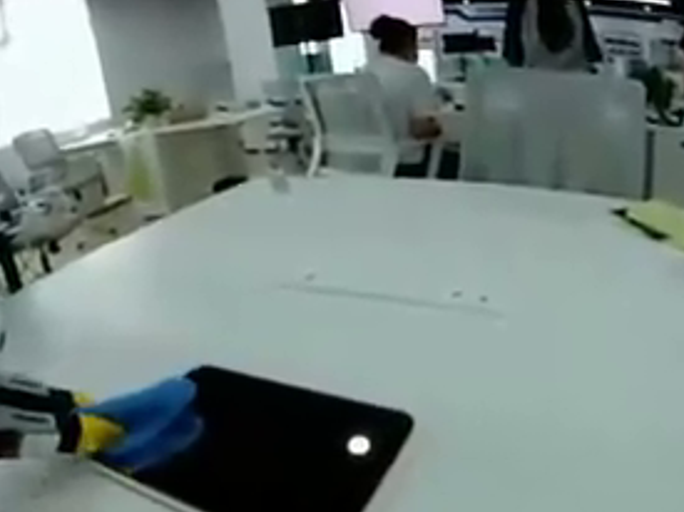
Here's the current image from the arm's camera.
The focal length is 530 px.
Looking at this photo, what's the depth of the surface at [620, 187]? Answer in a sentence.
The range from the camera to the surface at [620, 187] is 1.1 metres.
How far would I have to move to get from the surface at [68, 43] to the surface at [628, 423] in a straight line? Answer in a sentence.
The actual distance between the surface at [68, 43] and the surface at [628, 423] is close to 5.8 metres.
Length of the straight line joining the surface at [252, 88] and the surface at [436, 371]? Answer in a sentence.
Taking depth into account, the surface at [252, 88] and the surface at [436, 371] are 6.1 metres apart.
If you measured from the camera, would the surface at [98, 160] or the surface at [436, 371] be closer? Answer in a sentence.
For the surface at [98, 160] versus the surface at [436, 371], closer to the camera is the surface at [436, 371].
